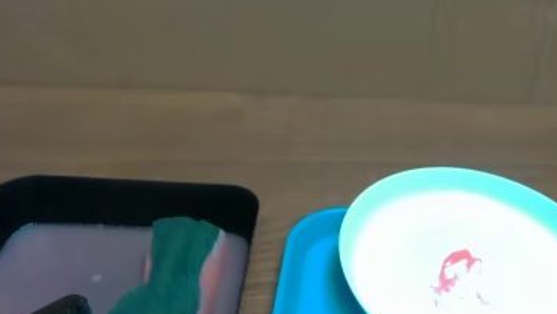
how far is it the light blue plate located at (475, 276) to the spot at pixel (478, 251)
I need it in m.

~0.027 metres

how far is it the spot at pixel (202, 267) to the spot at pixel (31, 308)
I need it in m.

~0.106 metres

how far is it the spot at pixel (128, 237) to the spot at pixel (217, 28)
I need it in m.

~0.296 metres

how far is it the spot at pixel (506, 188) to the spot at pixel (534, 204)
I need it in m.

~0.025 metres

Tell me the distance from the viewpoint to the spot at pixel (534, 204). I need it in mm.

~369 millimetres

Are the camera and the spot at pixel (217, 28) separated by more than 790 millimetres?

nope

